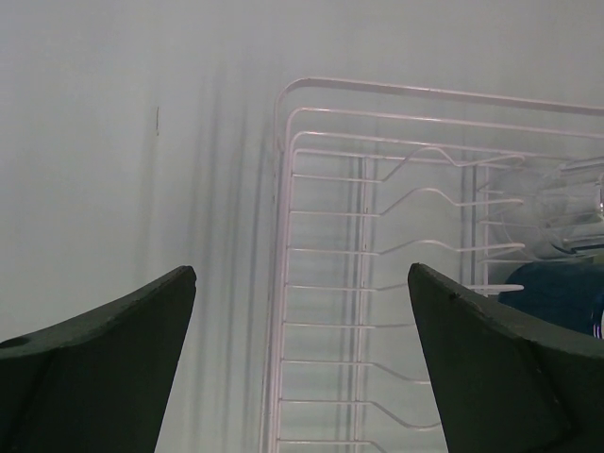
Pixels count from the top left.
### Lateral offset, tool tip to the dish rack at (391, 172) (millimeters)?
Right: 79 mm.

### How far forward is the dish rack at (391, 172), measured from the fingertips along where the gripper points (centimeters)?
17 cm.

